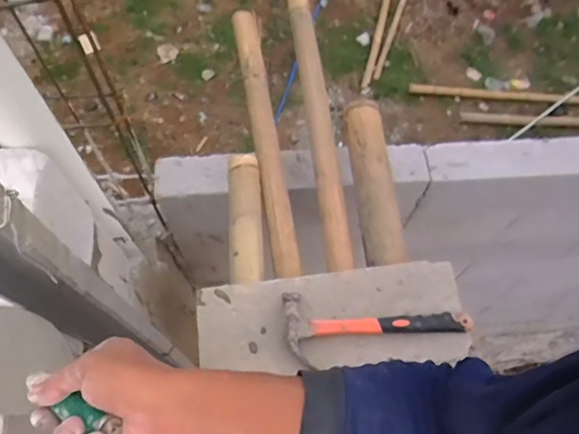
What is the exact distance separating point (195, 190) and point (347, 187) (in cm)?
33.4

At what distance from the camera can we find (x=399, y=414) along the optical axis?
0.385 m

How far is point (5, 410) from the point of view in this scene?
0.489m

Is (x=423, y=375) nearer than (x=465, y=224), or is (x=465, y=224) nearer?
(x=423, y=375)

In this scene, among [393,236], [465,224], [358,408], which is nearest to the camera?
[358,408]

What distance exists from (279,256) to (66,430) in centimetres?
49.8

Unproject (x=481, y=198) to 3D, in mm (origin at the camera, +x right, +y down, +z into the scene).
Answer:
(510, -49, 1312)

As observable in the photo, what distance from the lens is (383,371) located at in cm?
41.0

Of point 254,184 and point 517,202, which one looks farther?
point 517,202

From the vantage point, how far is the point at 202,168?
1070 mm

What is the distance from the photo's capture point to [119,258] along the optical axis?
3.021ft

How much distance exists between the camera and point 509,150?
3.729ft

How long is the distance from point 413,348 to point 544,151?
0.674 metres

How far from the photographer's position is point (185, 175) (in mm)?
1068

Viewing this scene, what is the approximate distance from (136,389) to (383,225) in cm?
57.1

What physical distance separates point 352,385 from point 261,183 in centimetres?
54.3

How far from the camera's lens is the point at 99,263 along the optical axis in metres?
0.802

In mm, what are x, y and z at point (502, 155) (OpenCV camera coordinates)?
(499, -143, 1154)

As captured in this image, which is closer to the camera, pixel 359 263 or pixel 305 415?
pixel 305 415

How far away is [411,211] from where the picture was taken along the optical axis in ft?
3.940

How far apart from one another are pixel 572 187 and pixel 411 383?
3.200 ft

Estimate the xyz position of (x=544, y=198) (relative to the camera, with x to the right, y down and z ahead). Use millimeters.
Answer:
(642, -46, 1238)

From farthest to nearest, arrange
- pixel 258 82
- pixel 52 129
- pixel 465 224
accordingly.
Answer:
pixel 465 224, pixel 258 82, pixel 52 129
